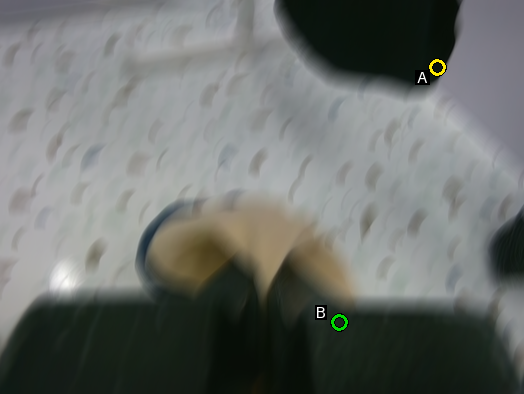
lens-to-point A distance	26.5 cm
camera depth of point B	3.2 cm
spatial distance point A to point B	29.6 cm
